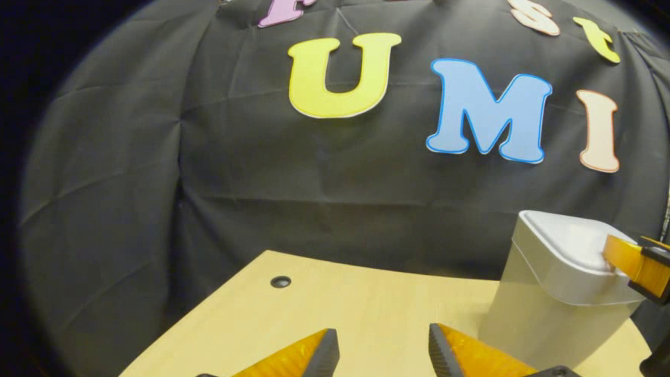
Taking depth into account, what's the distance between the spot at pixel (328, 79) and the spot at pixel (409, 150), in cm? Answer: 35.1cm
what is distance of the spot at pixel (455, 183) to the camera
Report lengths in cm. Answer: 61.2cm
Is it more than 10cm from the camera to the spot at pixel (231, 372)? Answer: yes
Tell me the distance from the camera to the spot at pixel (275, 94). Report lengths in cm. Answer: 70.9cm
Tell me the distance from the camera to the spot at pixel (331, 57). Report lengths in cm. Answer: 66.5cm
